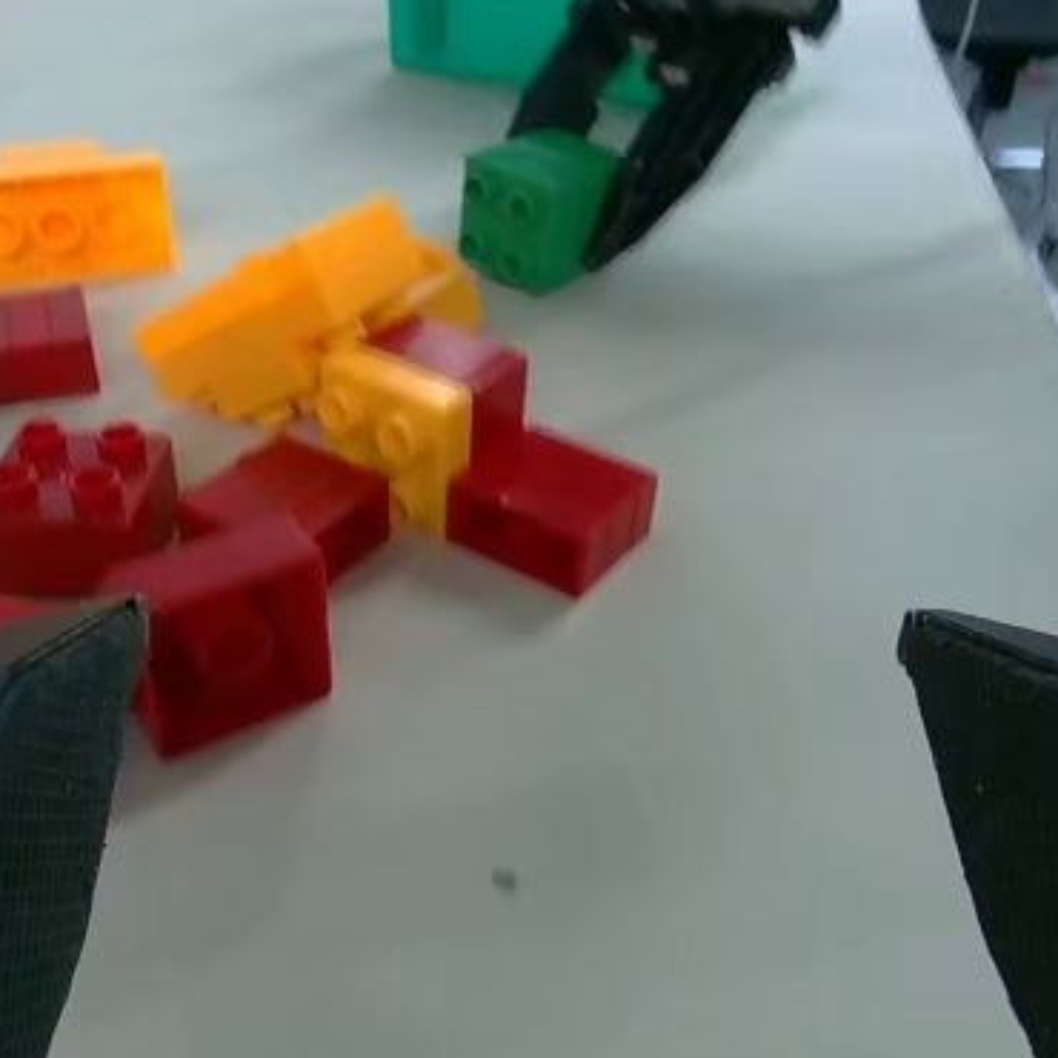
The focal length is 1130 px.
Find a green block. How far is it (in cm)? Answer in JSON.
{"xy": [539, 184], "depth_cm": 30.7}
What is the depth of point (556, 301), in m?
0.323
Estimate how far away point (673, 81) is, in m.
0.325
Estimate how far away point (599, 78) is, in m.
0.351
